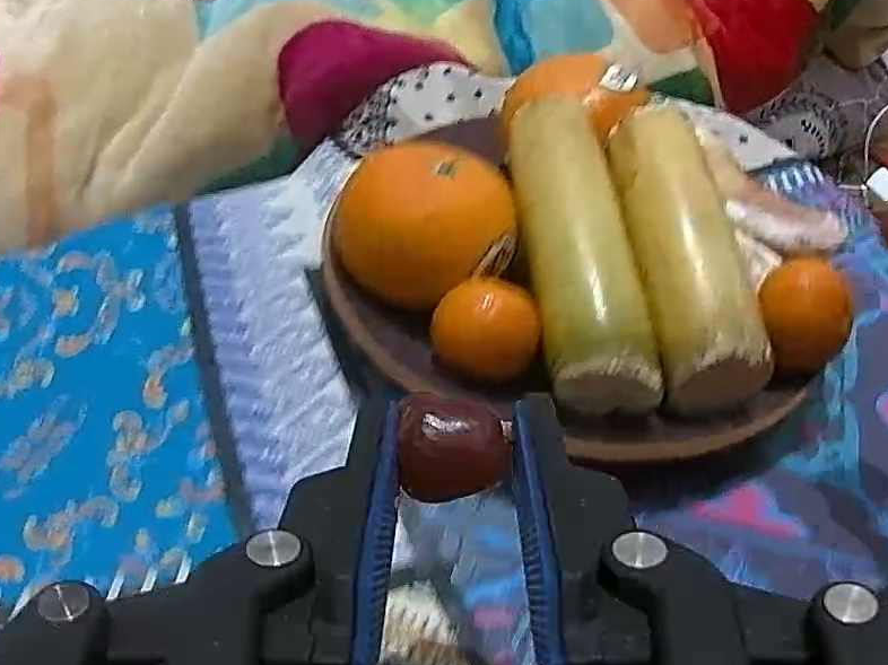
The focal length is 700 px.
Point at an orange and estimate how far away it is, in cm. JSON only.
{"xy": [423, 219], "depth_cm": 21.6}
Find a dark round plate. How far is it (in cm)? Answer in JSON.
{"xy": [391, 335], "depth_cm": 22.0}
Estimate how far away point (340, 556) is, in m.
0.081
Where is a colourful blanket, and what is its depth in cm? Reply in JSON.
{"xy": [8, 71], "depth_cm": 41.9}
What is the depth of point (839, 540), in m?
0.181
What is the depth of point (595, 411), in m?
0.199
